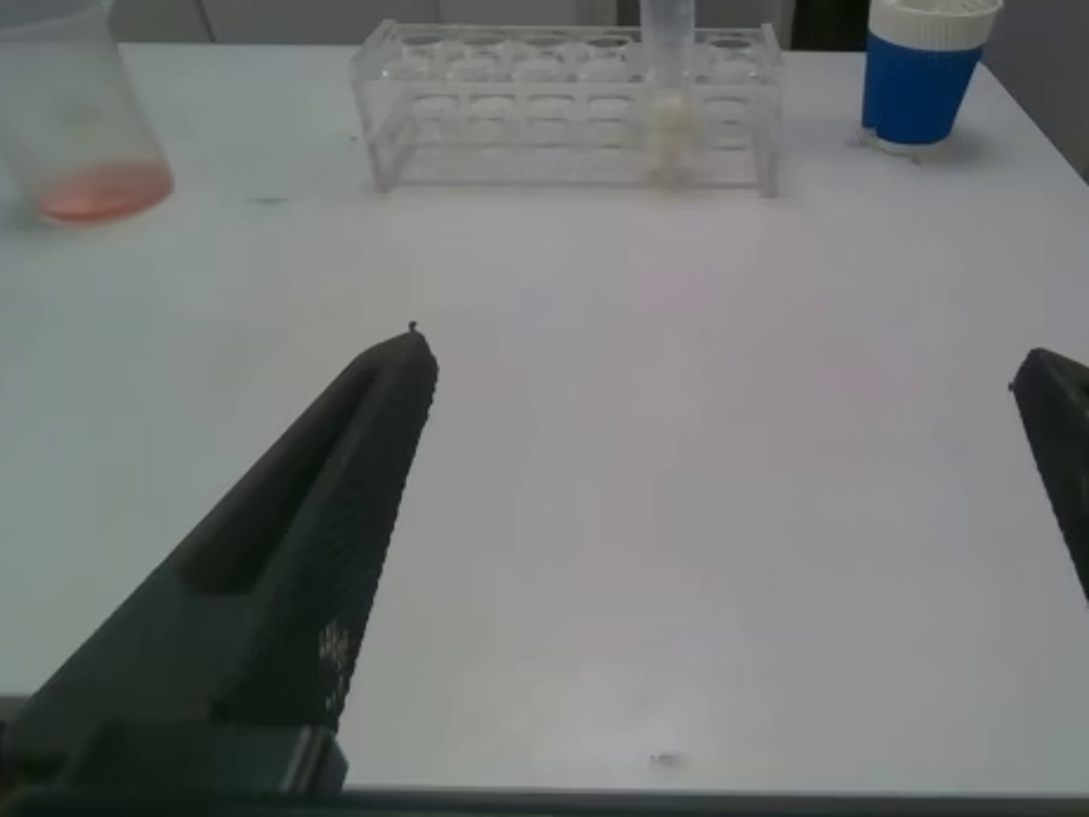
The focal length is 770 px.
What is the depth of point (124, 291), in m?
0.380
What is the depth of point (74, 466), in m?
0.295
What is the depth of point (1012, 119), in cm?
54.0
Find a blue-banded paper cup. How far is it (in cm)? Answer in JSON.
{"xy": [927, 41], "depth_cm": 44.4}
